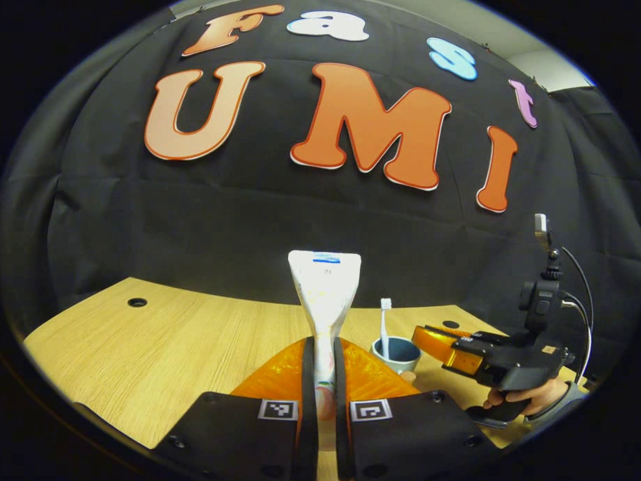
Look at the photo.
The range from the camera to the spot at (416, 111) is 44 cm.
The 3D distance between the spot at (248, 121) and the spot at (397, 213) comes to 46 cm.
Relative to the camera, the spot at (143, 184) sits at a depth of 43 cm.
Between the spot at (236, 169) and the spot at (397, 213), the object deeper in the scene is the spot at (397, 213).
In this image, the depth of the spot at (442, 380) is roughly 36 cm.
The estimated depth of the spot at (248, 121) from the camera is 42 cm.
The spot at (202, 309) lies at roughly 54 cm from the camera.
